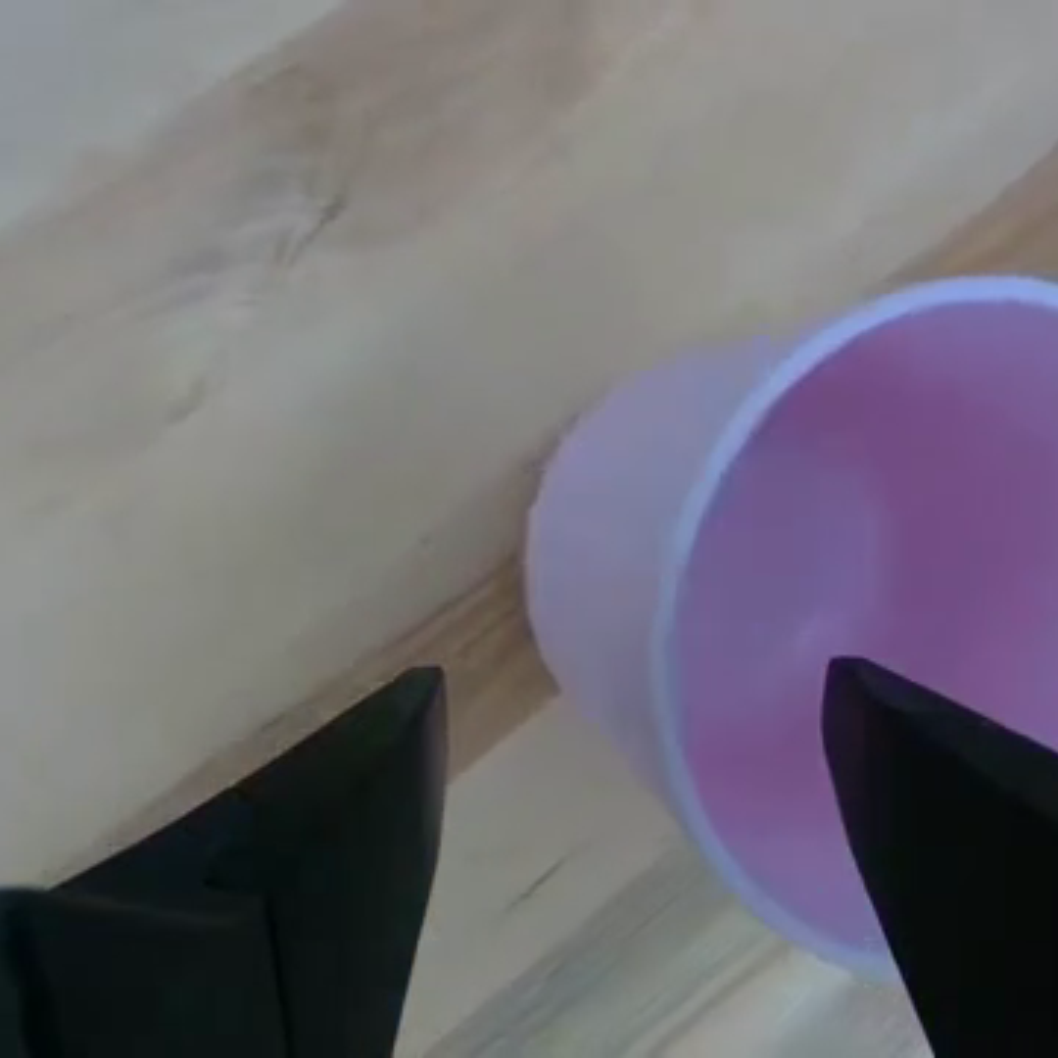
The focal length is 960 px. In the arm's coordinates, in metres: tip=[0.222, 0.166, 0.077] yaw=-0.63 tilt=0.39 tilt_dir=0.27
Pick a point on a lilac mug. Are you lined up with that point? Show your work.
Lilac mug: at (933, 615)
Going straight down, the gripper lands at: (632, 704)
Error right in the picture: about 0.081 m
Error up in the picture: about 0.001 m
Picture right, in the arm's axes = (cos(yaw), sin(yaw)) = (cos(-0.63), sin(-0.63)) = (0.808, -0.589)
Picture up, in the arm's axes = (-sin(yaw), cos(yaw)) = (0.589, 0.808)
Move = error right * picture right + error up * picture up = 0.081 * (0.808, -0.589) + 0.001 * (0.589, 0.808) = (0.066, -0.047) m
New position = tip + move = (0.222, 0.166) + (0.066, -0.047) = (0.288, 0.119) m
Distance to move = sqrt(0.066^2 + (-0.047)^2) = 0.081 m
Lined up (within 0.02 m)? 0.081 >= 0.02, so no
